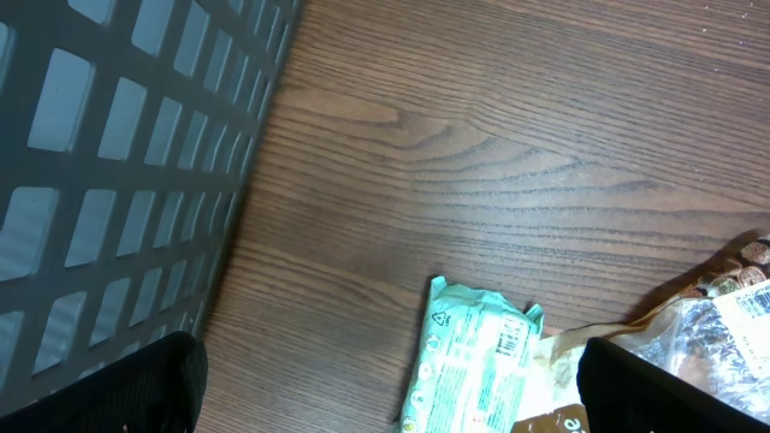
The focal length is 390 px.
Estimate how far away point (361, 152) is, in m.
0.283
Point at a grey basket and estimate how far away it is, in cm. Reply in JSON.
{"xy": [140, 78], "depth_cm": 13.0}
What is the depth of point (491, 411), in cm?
25.7
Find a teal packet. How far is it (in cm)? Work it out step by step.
Position in the image: (479, 337)
Edge pixels: (418, 353), (525, 380)
Span in the image = √((525 - 418)² + (380 - 353)²) = 110 px
True span ≈ 7.2 cm
Depth = focal length × true span / span in the image = 390 × 7.2 / 110 = 25.5 cm
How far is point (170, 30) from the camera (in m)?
0.138
